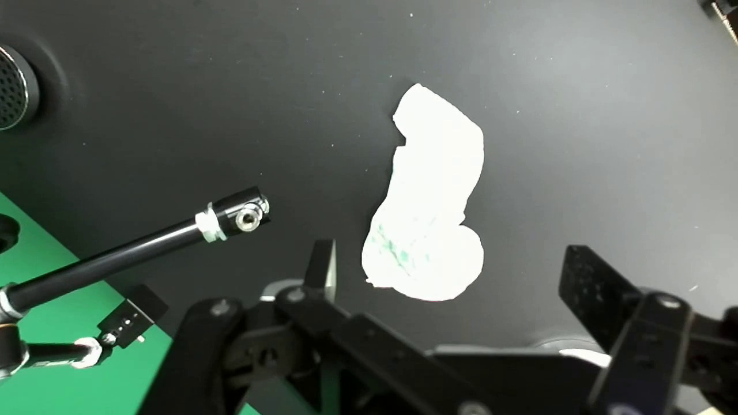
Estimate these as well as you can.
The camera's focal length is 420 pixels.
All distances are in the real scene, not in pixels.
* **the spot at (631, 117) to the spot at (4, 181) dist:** 70.1 centimeters
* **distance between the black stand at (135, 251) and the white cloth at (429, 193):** 28.8 centimeters
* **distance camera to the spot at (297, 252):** 50.4 centimeters
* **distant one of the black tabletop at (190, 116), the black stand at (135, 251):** the black tabletop
